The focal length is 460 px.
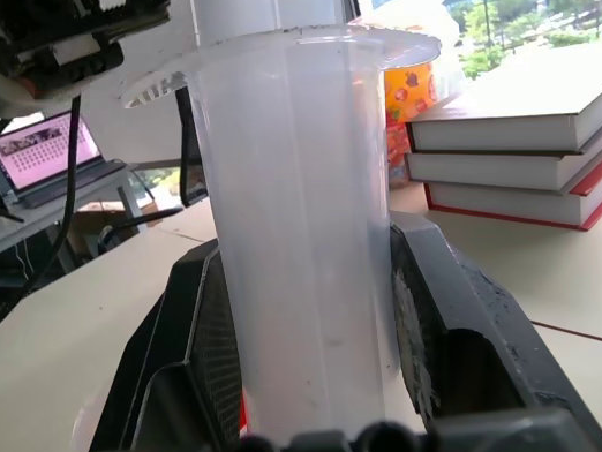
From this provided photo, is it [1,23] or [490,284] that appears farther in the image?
[1,23]

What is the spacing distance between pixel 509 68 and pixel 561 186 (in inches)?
8.52

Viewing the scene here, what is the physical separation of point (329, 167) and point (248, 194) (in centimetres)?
1.5

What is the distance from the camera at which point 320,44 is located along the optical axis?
0.237 ft

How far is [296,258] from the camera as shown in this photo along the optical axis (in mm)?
80

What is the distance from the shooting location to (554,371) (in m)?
0.065

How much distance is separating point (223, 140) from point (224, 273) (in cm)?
2.7

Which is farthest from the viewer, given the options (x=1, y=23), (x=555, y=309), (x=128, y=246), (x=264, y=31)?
(x=128, y=246)

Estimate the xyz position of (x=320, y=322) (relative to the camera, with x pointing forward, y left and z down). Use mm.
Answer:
(84, -3, 18)

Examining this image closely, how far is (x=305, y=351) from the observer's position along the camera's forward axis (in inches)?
3.37

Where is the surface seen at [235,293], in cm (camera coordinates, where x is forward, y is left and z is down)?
(8.6, 1.2, 1.3)

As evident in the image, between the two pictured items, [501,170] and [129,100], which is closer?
[129,100]

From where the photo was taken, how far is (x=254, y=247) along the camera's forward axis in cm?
8.1

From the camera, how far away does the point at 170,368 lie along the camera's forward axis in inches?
2.45

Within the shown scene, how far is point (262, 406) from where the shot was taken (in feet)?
0.298

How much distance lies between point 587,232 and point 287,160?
42.7 centimetres

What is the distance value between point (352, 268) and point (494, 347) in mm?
27

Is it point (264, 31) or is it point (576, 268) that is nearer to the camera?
point (264, 31)

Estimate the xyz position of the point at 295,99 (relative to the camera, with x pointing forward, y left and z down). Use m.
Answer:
(0.074, 0.001, -0.021)

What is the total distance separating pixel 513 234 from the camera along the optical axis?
1.437 feet

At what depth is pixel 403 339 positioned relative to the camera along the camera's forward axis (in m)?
0.087

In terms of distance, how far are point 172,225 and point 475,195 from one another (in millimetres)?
434

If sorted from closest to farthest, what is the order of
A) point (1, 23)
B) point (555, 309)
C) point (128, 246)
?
point (1, 23)
point (555, 309)
point (128, 246)
